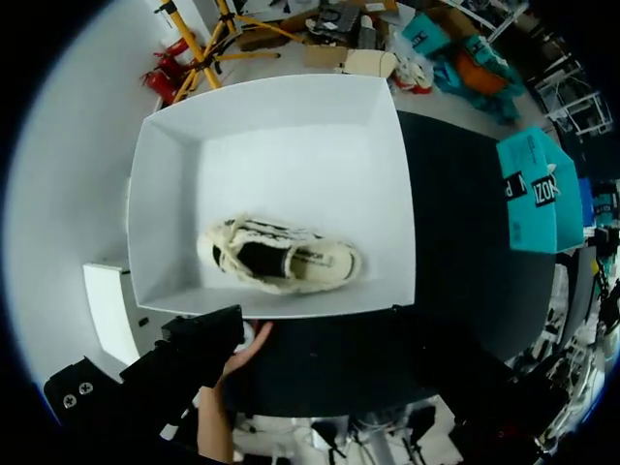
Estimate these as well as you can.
1. Seen from the camera, which is farther off, the point at [159, 236] or the point at [182, 177]?
the point at [182, 177]
2. Depth reading at the point at [475, 253]? A rough figure will do.
14 inches
3. Tell me the distance between the camera and the point at [344, 158]. A rough figure will do.
13 inches
4. How far is it from the point at [159, 236] over to the point at [429, 162]? A rough figure will do.
20 inches
5. How far does the point at [182, 177] sit from the point at [475, 253]? A rough figure will do.
24 inches
6. camera to the point at [429, 162] distance pls
A rough figure will do.
14 inches
7. Calculate the distance from the point at [367, 214] to the point at [224, 141]. A rough figure will do.
11 inches
